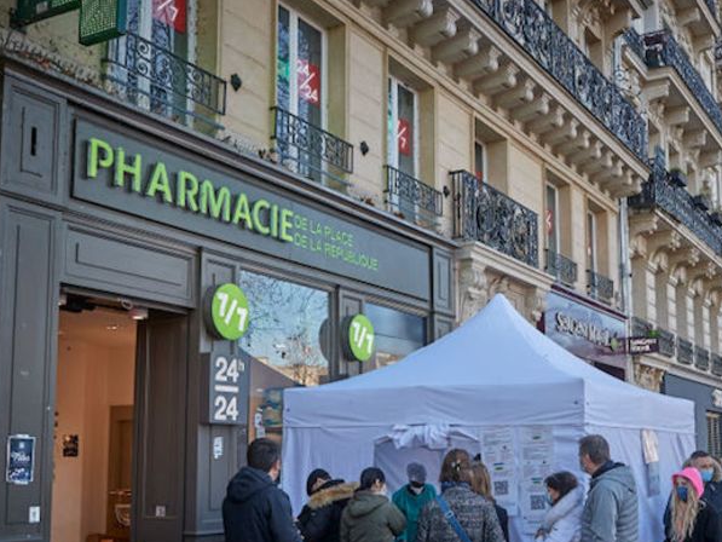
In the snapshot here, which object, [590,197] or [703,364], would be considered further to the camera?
[703,364]

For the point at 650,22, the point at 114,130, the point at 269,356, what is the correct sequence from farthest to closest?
the point at 650,22 → the point at 269,356 → the point at 114,130

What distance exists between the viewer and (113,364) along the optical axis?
576 inches

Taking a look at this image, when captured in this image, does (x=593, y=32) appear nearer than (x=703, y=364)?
Yes

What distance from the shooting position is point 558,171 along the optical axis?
17.0 m

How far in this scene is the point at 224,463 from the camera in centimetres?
899

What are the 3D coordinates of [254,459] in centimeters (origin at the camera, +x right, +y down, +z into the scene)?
(-67, 120, 595)

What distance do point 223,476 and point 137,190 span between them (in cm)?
277

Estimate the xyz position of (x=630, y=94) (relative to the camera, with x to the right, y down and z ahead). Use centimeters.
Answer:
(603, -394, 2047)

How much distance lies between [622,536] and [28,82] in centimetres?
561

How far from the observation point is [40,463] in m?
7.21

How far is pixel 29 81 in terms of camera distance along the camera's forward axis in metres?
7.56

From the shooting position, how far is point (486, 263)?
1357 cm

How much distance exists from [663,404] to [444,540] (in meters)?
4.18

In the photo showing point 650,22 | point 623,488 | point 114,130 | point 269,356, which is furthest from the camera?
point 650,22

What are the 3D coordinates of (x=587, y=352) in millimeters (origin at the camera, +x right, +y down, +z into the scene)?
(4149, 1493, 16631)

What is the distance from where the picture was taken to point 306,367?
34.6 feet

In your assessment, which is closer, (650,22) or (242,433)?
(242,433)

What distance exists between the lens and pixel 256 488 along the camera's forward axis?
5732 mm

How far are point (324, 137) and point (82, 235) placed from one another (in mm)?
3916

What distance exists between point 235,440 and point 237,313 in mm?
1241

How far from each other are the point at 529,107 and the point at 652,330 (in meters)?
6.87

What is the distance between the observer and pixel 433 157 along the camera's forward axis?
13346 millimetres
